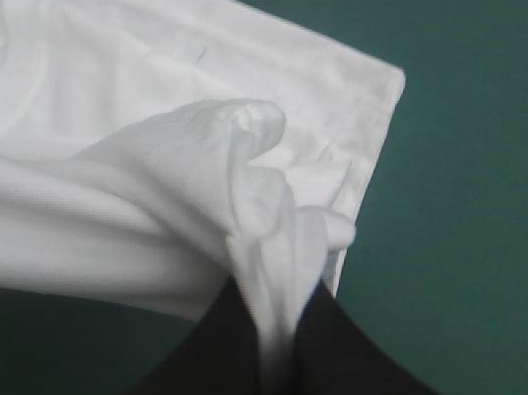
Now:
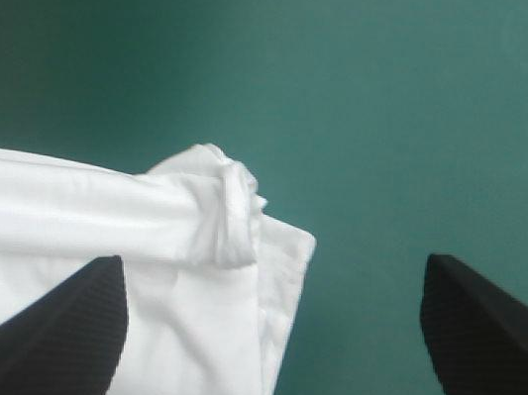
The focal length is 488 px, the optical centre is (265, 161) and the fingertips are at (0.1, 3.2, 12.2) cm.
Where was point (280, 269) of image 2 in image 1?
[365, 111]
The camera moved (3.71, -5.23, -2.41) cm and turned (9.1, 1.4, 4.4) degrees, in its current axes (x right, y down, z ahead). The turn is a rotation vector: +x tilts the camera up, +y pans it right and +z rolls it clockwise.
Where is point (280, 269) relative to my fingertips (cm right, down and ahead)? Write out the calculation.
Same point in image 1: (365, 111)
Lens distortion: small
Without the rotation = (365, 111) rotated by (-9.1, -1.4, -4.4) degrees = (351, 182)
Disparity in y = 182 - 269 = -87 px
Pixels from centre = 182 - 161 = 21 px
Depth = (focal length · move down - pixels from centre · move ahead) / disparity = (488 · (-5.23) - 21 · (-2.41)) / (-87) = (-2552.24 - (-50.61)) / (-87) = -2501.63 / (-87) = 28.8 cm
Right of the camera = (x - centre x) · depth / focal length = (280 - 265) · 28.8 / 488 = 0.9 cm
Down from the camera = (y - centre y) · depth / focal length = (269 - 161) · 28.8 / 488 = 6.4 cm
Offset = (right, down, depth) - fingertips = (0.9, 6.4, 28.8) - (0.1, 3.2, 12.2) = (0.8, 3.2, 16.6) cm
Is that point where the fingertips would close? no
